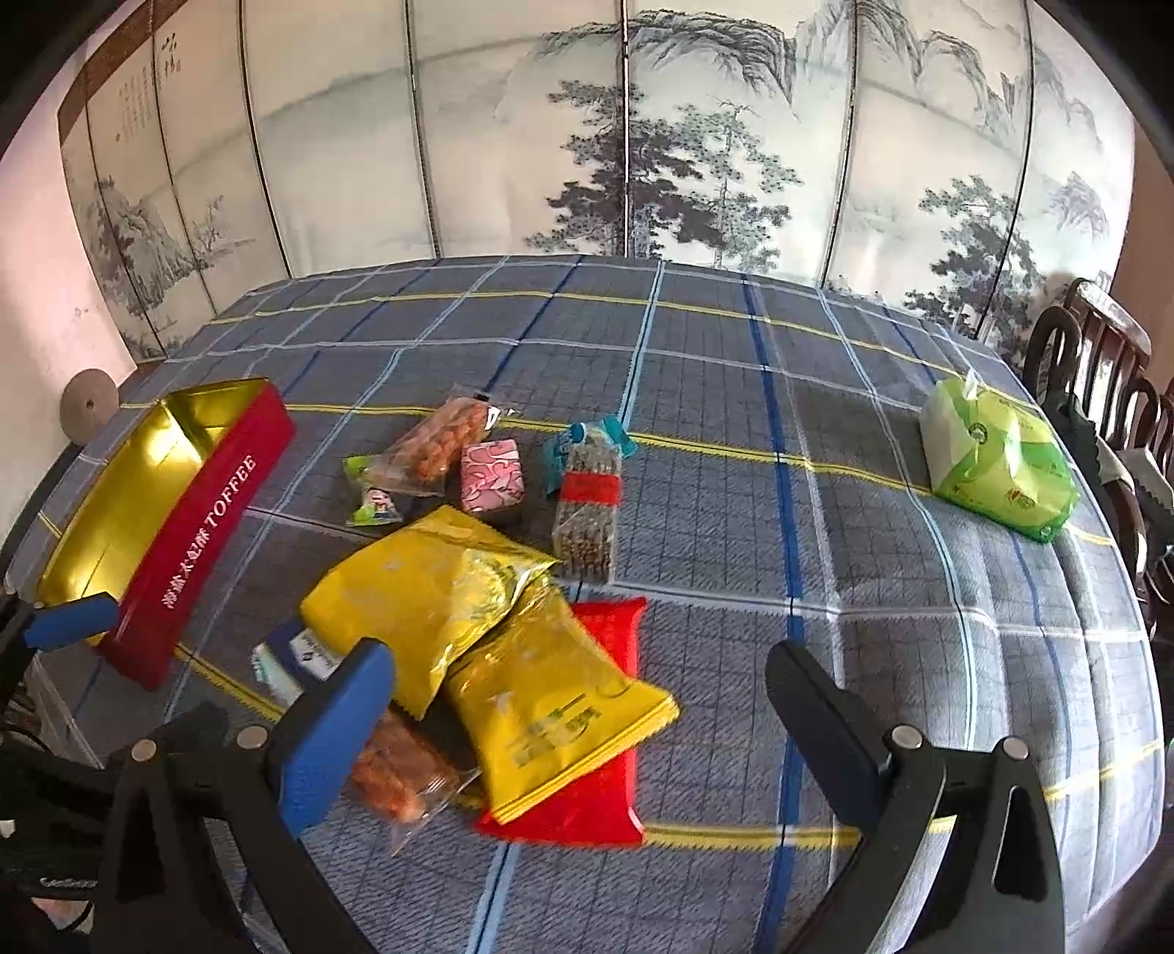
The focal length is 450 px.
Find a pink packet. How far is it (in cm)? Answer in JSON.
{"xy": [492, 476], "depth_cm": 22.9}
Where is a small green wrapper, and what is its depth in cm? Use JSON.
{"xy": [371, 502], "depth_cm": 22.8}
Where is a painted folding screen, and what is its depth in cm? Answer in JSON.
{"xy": [588, 146], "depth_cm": 72.4}
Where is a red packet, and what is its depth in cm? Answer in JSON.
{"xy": [588, 800], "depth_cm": 13.8}
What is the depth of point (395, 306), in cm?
45.2
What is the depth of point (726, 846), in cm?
13.0
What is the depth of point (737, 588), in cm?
20.7
